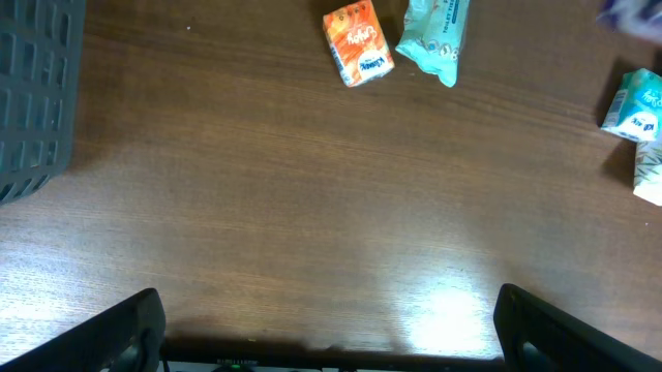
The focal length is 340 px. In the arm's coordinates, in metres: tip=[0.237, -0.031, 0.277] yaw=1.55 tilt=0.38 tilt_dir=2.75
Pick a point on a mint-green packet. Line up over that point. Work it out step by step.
Mint-green packet: at (435, 17)
Spot straight below the gripper: (293, 190)
Gap right in the picture ≈ 0.140 m
Gap up in the picture ≈ 0.181 m
Picture right, in the arm's axes = (cos(yaw), sin(yaw)) = (cos(1.55), sin(1.55)) = (0.021, 1.000)
Picture up, in the arm's axes = (-sin(yaw), cos(yaw)) = (-1.000, 0.021)
Move = gap right × picture right + gap up × picture up = 0.140 × (0.021, 1.000) + 0.181 × (-1.000, 0.021) = (-0.178, 0.144) m
Target = tip + move = (0.237, -0.031) + (-0.178, 0.144) = (0.059, 0.113) m
Distance to move = √((-0.178)² + 0.144²) = 0.229 m
Lined up before the move (within 0.02 m)? 0.229 ≥ 0.02, so no
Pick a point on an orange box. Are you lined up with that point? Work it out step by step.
Orange box: at (353, 30)
Spot straight below the gripper: (293, 190)
Gap right in the picture ≈ 0.060 m
Gap up in the picture ≈ 0.168 m
Picture right, in the arm's axes = (cos(yaw), sin(yaw)) = (cos(1.55), sin(1.55)) = (0.021, 1.000)
Picture up, in the arm's axes = (-sin(yaw), cos(yaw)) = (-1.000, 0.021)
Move = gap right × picture right + gap up × picture up = 0.060 × (0.021, 1.000) + 0.168 × (-1.000, 0.021) = (-0.167, 0.064) m
Target = tip + move = (0.237, -0.031) + (-0.167, 0.064) = (0.070, 0.033) m
Distance to move = √((-0.167)² + 0.064²) = 0.179 m
Lined up (within 0.02 m)? 0.179 ≥ 0.02, so no
